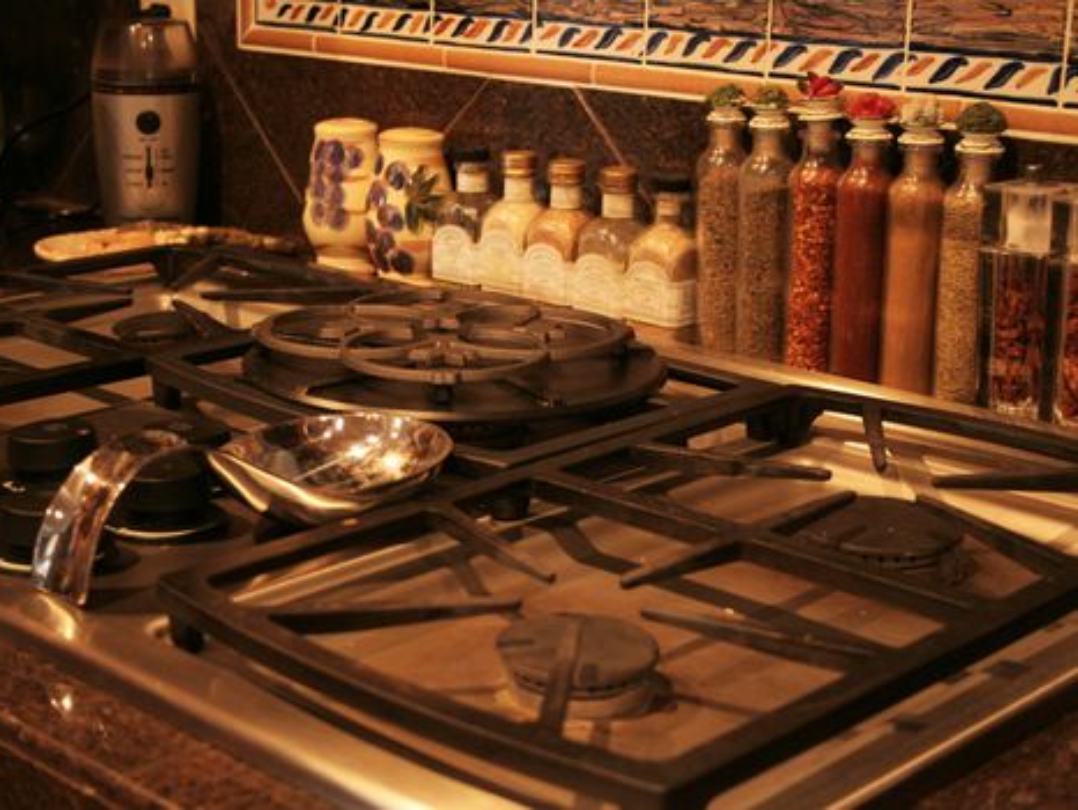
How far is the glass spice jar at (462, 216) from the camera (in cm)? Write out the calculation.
Endpoints: (476, 148), (451, 281)
Real span ≈ 10.5 cm
Span in pixels = √((476 - 451)² + (281 - 148)²) = 135 px
Focal length ≈ 2510 px
Distance = focal length × real span / span in pixels = 2510 × 10.5 / 135 = 195.2 cm
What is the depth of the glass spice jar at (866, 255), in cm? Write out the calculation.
Endpoints: (870, 93), (850, 377)
Real span ≈ 19.4 cm
Span in pixels = √((870 - 850)² + (377 - 93)²) = 285 px
Distance = focal length × real span / span in pixels = 2510 × 19.4 / 285 = 170.9 cm
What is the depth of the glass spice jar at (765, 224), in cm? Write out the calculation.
Endpoints: (770, 89), (754, 357)
Real span ≈ 18.8 cm
Span in pixels = √((770 - 754)² + (357 - 89)²) = 268 px
Distance = focal length × real span / span in pixels = 2510 × 18.8 / 268 = 176.1 cm
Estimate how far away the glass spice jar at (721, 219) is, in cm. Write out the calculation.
Endpoints: (724, 87), (711, 349)
Real span ≈ 18.8 cm
Span in pixels = √((724 - 711)² + (349 - 87)²) = 262 px
Distance = focal length × real span / span in pixels = 2510 × 18.8 / 262 = 180.1 cm
